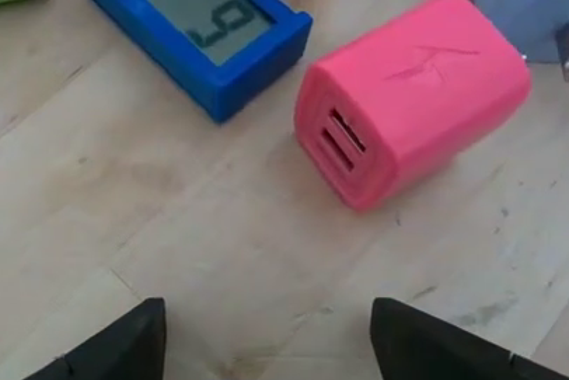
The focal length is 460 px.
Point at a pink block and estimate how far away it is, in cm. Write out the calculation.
Location: (411, 97)
Opposite edges: (370, 33), (448, 161)
Size in pixels = √((448 - 370)² + (161 - 33)²) = 150 px
Real size ≈ 3.2 cm
Distance = focal length · real size / size in pixels = 460 · 3.2 / 150 = 9.8 cm
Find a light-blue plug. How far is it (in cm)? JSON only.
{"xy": [558, 17], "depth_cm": 11.7}
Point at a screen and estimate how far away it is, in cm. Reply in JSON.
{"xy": [202, 30], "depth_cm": 11.5}
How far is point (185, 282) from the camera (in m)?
0.111
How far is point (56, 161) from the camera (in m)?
0.117
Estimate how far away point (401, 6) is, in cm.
13.5
